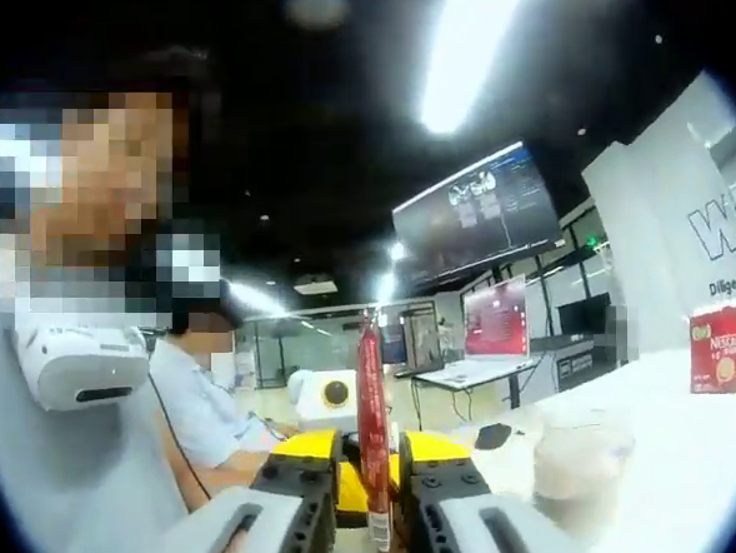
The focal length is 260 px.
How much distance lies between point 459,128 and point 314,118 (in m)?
1.238

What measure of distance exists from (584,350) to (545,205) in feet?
6.642

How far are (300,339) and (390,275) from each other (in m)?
2.387

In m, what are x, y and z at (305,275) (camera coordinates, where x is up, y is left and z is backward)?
(0.024, 1.248, -5.188)

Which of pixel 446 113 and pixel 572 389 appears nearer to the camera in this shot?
pixel 572 389

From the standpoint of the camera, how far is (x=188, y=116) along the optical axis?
1.493 meters

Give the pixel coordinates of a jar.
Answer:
(580, 453)

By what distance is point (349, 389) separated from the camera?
0.751 ft

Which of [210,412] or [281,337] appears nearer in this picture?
[210,412]

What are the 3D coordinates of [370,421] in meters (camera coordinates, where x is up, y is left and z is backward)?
(-0.064, -0.001, -0.105)

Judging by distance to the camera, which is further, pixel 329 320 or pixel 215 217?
pixel 329 320

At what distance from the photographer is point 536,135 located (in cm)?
188.6

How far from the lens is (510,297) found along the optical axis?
0.707 m

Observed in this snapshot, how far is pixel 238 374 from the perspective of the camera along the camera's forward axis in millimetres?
5217

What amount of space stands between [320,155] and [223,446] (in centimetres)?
241.6

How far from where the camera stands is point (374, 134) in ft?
6.858

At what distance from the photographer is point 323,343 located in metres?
5.420

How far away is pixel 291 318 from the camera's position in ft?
18.310
